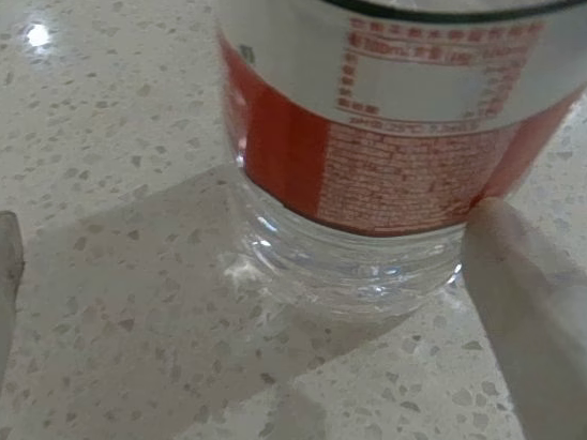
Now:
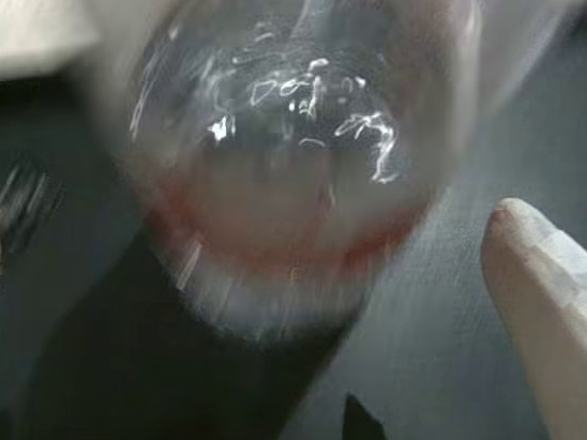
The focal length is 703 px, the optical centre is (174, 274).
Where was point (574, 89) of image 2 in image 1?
out of view
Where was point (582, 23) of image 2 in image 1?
out of view
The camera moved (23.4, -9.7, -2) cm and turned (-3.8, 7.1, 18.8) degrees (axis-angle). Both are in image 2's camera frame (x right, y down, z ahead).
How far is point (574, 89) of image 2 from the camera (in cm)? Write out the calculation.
Same point in image 1: out of view, so can't triangulate
Estimated depth ≈ 20.9 cm
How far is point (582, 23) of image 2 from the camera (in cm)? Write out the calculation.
Same point in image 1: out of view, so can't triangulate
Estimated depth ≈ 21.4 cm
